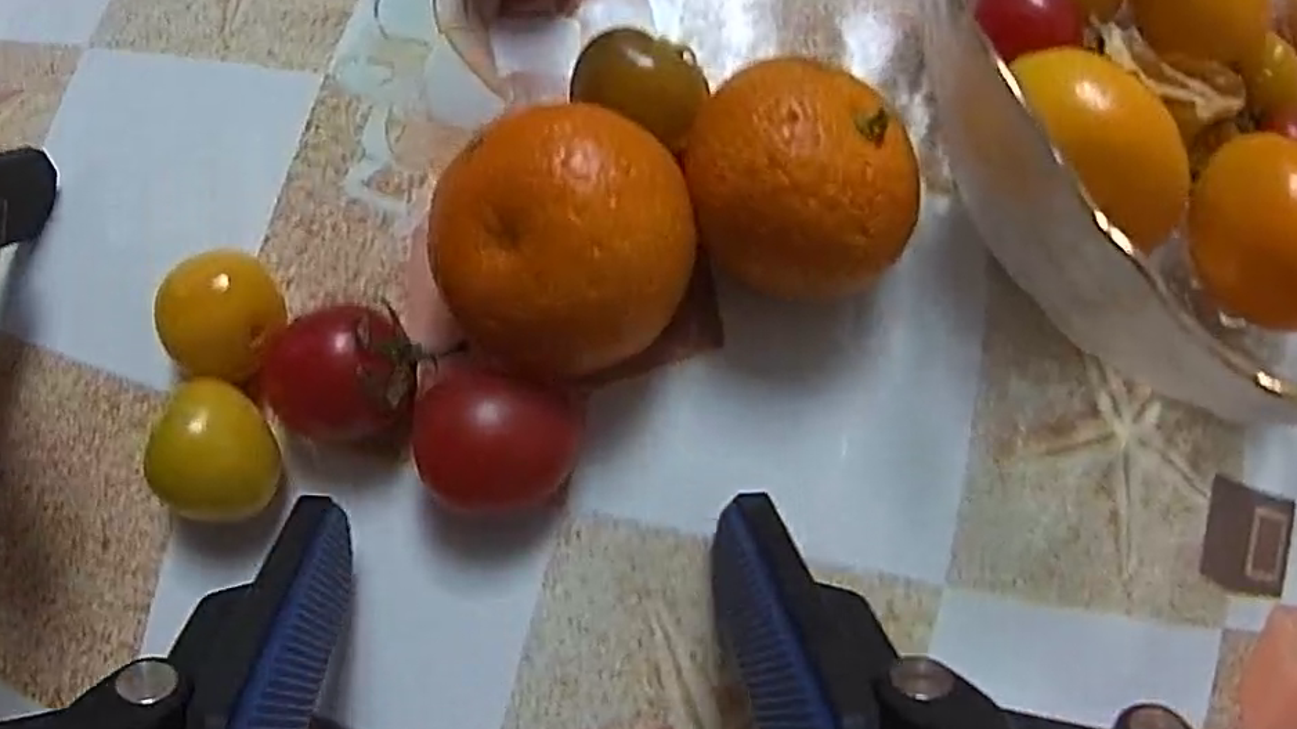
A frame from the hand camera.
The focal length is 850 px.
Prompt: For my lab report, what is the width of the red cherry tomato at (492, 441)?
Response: For the red cherry tomato at (492, 441), the width is 0.024 m.

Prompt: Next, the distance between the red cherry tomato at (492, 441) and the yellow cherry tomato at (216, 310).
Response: The direct distance between the red cherry tomato at (492, 441) and the yellow cherry tomato at (216, 310) works out to 0.048 m.

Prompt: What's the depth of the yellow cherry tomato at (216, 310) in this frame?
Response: The depth of the yellow cherry tomato at (216, 310) is 0.126 m.

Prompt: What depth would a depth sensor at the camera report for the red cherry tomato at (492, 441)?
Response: The red cherry tomato at (492, 441) has a depth from the camera of 0.117 m.

